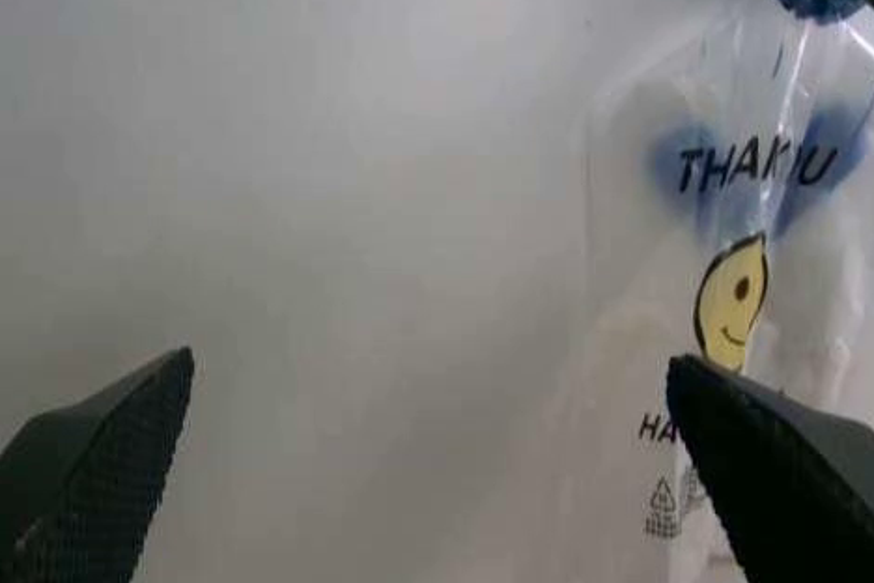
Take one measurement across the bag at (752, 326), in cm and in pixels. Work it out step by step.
Actual size ≈ 24.7 cm
Edge pixels: (586, 264), (848, 363)
Size in the image = √((848 - 586)² + (363 - 264)²) = 280 px
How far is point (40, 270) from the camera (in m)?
0.490
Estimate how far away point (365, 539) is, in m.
0.556
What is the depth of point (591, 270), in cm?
49.8
